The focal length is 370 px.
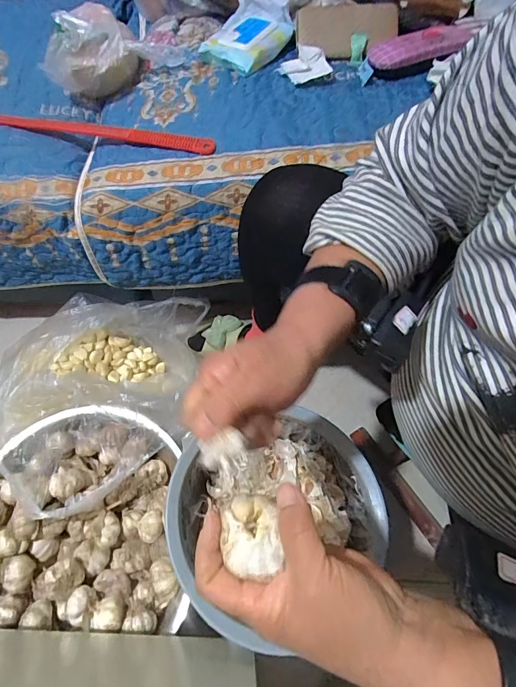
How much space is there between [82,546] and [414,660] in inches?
21.01

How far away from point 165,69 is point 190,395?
0.55m

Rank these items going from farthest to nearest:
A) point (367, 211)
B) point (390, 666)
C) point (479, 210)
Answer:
point (367, 211) > point (479, 210) > point (390, 666)

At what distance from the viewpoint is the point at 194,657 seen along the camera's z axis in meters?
0.47

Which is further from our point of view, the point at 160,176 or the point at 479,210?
the point at 160,176

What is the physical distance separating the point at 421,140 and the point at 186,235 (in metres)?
0.35

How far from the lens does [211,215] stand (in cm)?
52.2

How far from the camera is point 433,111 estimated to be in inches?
10.70

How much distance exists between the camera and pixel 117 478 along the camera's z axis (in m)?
0.58

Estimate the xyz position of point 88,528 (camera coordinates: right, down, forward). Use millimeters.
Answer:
(-274, 288, 584)

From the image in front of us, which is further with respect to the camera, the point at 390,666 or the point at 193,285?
the point at 193,285

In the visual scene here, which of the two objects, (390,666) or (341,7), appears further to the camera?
(341,7)

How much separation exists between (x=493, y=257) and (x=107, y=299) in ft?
2.26

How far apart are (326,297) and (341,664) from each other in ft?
0.71

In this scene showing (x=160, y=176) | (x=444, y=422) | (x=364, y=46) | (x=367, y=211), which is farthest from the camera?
(x=364, y=46)

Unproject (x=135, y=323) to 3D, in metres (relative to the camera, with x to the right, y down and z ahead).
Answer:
(-0.246, -0.044, 0.701)

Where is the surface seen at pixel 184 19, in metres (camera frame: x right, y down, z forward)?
(-0.130, -0.557, 0.584)

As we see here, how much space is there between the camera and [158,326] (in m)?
0.71

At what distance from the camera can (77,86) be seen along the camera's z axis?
51.6cm

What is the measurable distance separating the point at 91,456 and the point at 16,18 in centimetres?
80.2

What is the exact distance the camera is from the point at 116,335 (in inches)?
29.39

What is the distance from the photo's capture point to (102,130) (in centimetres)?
48.6

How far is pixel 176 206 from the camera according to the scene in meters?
0.50
